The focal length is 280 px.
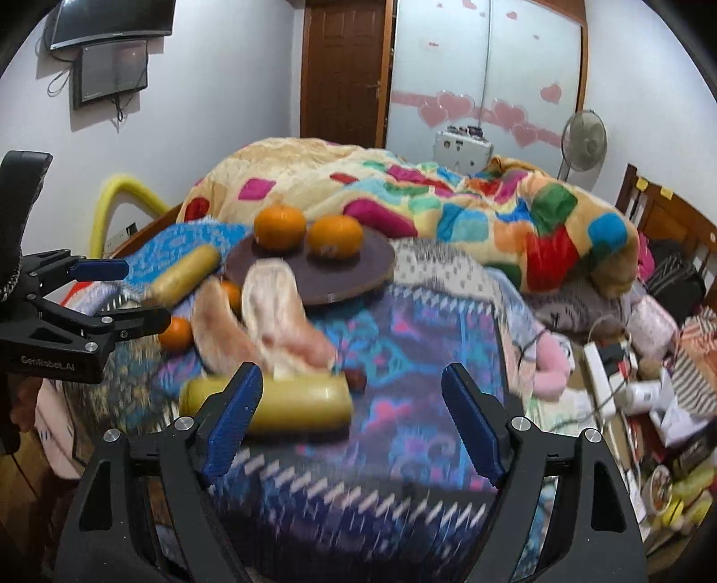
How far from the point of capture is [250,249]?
0.329 m

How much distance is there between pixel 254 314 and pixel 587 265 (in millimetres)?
616

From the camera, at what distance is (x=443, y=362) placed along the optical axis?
214 mm

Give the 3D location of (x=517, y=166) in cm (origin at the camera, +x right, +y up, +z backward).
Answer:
(63.7, 50.1, -83.1)

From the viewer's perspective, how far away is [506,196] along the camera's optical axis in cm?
72.5

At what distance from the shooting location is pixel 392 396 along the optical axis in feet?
0.619

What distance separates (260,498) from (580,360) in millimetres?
656

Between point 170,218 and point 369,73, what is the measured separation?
2.321 metres

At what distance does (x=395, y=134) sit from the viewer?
1794 mm

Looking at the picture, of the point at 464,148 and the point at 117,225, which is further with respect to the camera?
the point at 464,148

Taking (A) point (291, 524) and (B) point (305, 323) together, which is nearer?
(A) point (291, 524)

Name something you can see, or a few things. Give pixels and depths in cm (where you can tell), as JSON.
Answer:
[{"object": "power strip", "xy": [598, 377]}, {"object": "dark round plate", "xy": [359, 274], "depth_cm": 29.6}]

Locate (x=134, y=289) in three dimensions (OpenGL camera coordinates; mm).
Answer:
(-270, 10, -268)

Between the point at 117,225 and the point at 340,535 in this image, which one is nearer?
the point at 340,535

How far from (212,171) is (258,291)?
71.4 centimetres

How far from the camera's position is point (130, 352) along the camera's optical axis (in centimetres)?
19.2

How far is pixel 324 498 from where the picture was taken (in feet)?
0.416

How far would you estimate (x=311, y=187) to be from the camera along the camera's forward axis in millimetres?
614
